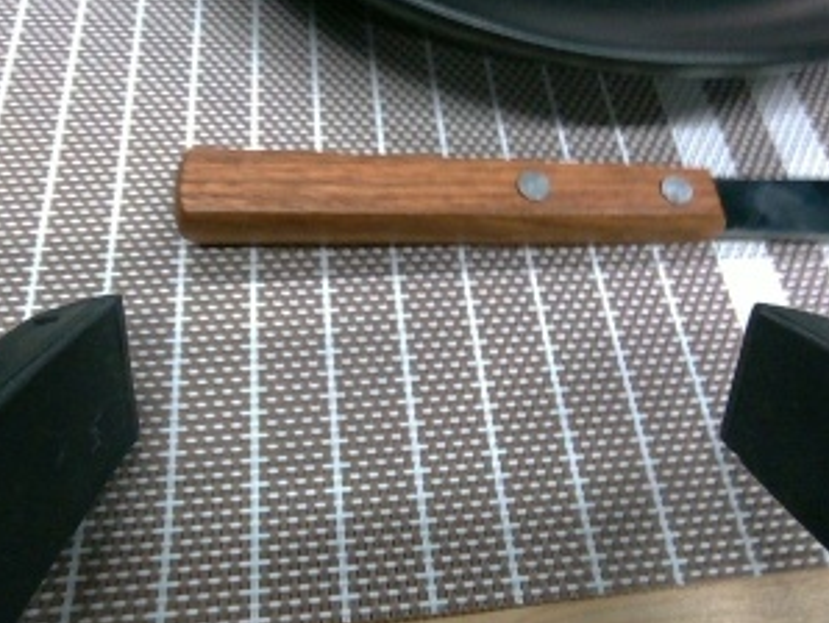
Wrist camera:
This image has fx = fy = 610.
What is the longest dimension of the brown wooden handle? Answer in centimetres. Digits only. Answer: 9.7
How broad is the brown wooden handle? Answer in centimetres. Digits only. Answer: 1.5
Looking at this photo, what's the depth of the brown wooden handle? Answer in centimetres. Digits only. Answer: 10.3
